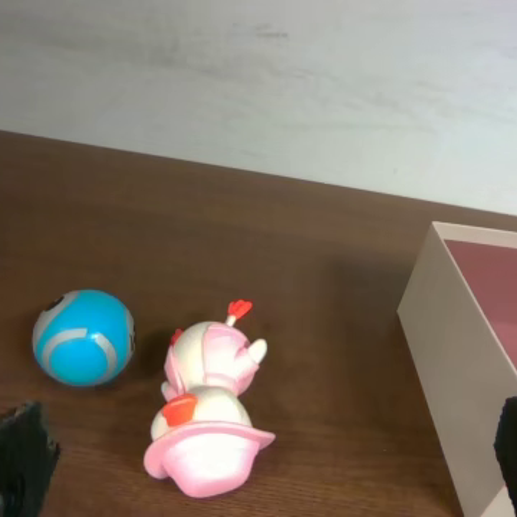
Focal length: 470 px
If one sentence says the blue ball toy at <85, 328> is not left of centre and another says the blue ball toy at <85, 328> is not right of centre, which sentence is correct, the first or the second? the second
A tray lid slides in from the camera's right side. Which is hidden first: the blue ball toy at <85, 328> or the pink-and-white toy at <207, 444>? the pink-and-white toy
